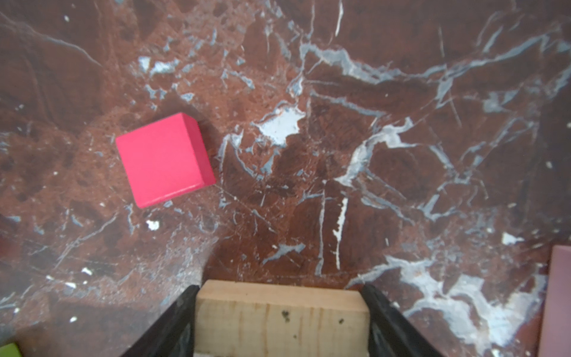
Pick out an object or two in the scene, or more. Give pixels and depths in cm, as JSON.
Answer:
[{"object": "held tan bar", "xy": [282, 318], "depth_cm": 8.5}]

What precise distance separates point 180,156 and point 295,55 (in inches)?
2.65

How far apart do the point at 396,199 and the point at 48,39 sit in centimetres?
18.3

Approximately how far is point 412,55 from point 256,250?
0.11 m

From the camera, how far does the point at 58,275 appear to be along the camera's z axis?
104 mm

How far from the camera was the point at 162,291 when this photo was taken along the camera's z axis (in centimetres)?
10.2

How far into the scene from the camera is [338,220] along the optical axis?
97 mm

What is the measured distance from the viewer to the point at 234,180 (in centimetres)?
9.8

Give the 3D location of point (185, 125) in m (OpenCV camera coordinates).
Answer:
(-0.038, -0.021, 0.083)

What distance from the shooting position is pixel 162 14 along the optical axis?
9.5 cm

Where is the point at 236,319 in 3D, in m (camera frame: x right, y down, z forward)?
(-0.018, 0.055, 0.085)

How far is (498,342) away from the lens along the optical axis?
0.321 ft

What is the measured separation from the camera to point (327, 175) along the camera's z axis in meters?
0.10

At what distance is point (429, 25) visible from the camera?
9.1cm

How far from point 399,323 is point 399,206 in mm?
47
